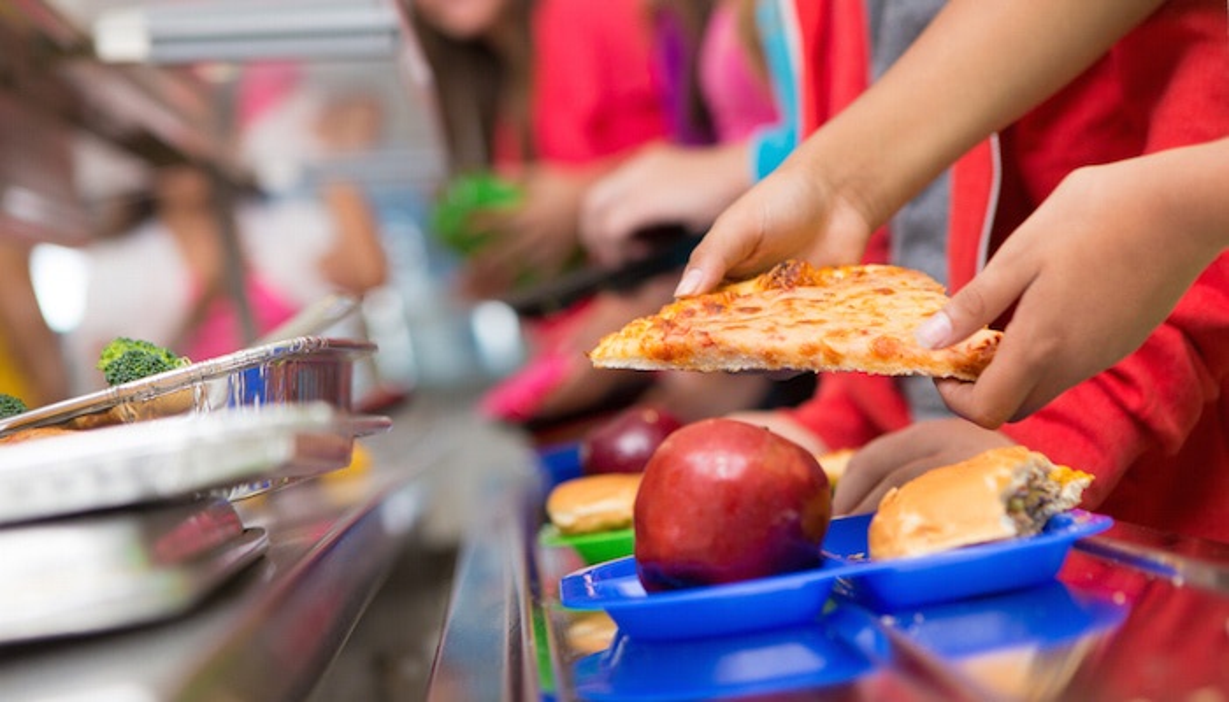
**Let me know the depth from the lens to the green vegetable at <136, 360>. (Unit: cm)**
~73.8 cm.

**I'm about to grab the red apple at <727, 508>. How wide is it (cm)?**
~7.3 cm.

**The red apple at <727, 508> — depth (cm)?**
~66.4 cm.

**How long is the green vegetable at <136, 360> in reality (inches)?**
~1.5 in.

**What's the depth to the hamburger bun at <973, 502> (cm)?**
~67.0 cm.

